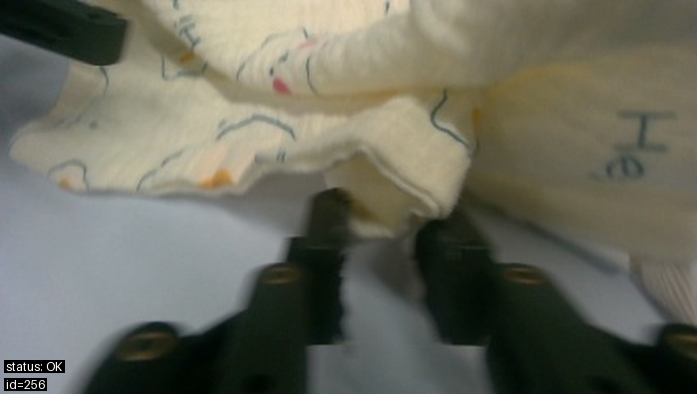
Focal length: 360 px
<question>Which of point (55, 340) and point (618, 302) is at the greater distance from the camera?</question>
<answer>Point (55, 340)</answer>
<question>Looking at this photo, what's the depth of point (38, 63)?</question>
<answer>20.6 cm</answer>
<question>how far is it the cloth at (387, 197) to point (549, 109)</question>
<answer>4.2 cm</answer>
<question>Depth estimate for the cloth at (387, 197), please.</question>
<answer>8.9 cm</answer>
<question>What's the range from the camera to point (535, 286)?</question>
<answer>6.6 cm</answer>
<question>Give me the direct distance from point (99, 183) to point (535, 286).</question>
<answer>16.9 cm</answer>
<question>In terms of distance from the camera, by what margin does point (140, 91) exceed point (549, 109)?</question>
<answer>9.6 cm</answer>
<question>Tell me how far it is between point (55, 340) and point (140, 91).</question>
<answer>11.4 cm</answer>
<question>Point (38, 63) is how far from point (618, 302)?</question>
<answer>29.5 cm</answer>
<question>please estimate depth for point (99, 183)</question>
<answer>15.4 cm</answer>
